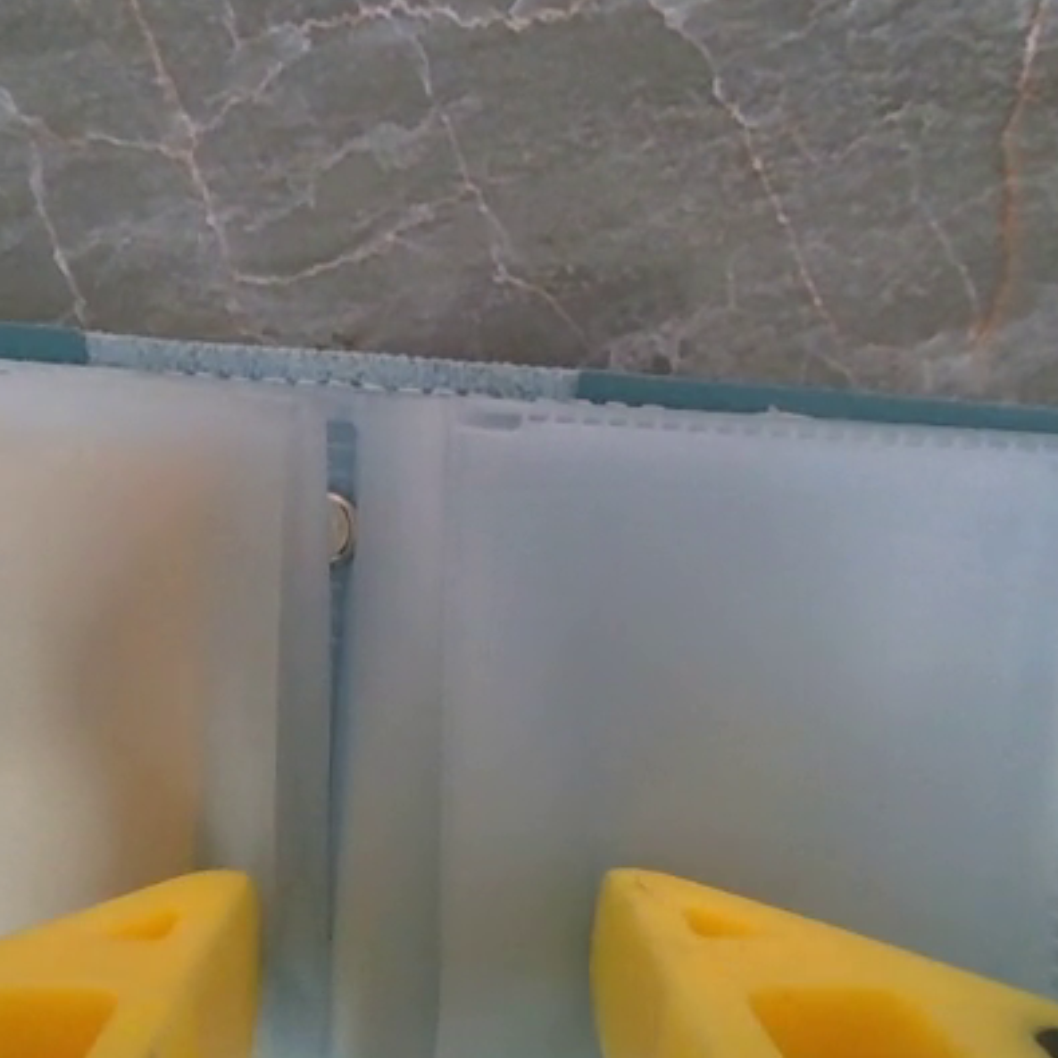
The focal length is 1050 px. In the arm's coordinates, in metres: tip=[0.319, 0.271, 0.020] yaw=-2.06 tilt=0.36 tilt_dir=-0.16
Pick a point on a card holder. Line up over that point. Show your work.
Card holder: pixel (788, 660)
Spot straight below the gripper: (432, 918)
Offset right in the image ~ 0.028 m
Offset up in the image ~ 0.025 m
Image right, in the arm's axes = (cos(yaw), sin(yaw)) = (cos(-2.06), sin(-2.06)) = (-0.470, -0.883)
Image up, in the arm's axes = (-sin(yaw), cos(yaw)) = (0.883, -0.470)
Move = offset right * image right + offset up * image up = 0.028 * (-0.470, -0.883) + 0.025 * (0.883, -0.470) = (0.009, -0.036) m
Goal = tip + move = (0.319, 0.271) + (0.009, -0.036) = (0.328, 0.235) m
Distance to move = sqrt(0.009**2 + (-0.036)**2) = 0.037 m
Lined up to begin with (within 0.02 m)? 0.037 >= 0.02, so no
